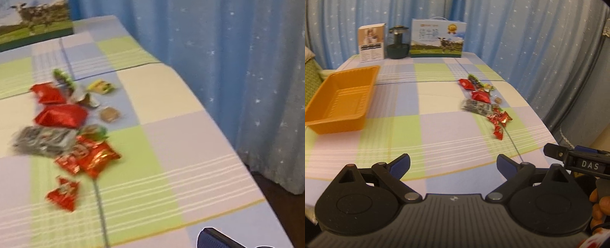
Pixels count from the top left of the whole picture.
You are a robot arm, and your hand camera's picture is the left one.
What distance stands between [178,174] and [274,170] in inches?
42.57

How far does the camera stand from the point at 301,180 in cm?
120.9

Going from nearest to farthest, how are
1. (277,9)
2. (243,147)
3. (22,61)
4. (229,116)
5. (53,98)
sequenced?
(53,98) → (22,61) → (277,9) → (229,116) → (243,147)

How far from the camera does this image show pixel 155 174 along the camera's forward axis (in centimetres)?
34.3

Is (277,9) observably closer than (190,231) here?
No

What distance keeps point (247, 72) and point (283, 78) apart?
0.450 feet

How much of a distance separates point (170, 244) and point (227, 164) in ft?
0.41

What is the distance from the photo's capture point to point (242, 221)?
0.28 metres

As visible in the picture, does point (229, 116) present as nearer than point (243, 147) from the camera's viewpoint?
Yes

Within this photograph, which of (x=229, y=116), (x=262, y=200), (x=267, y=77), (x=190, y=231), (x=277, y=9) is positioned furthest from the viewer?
(x=229, y=116)

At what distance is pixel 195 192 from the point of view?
319 mm

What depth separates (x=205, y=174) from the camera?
0.34 meters

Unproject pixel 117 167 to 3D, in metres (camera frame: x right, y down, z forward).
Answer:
(-0.040, 0.050, 0.354)

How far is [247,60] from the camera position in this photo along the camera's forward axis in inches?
42.83

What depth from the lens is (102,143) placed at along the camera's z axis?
36.1 centimetres

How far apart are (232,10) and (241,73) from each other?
10.02 inches

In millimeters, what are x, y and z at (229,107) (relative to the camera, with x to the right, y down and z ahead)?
(296, -69, 1179)

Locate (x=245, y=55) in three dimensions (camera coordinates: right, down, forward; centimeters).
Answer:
(33.6, -24.7, 106.8)

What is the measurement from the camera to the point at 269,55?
106.3cm

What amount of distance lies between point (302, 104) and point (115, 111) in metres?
0.89

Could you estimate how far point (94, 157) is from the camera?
1.134ft

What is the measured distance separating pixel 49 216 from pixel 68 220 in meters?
0.02

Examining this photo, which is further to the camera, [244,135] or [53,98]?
[244,135]
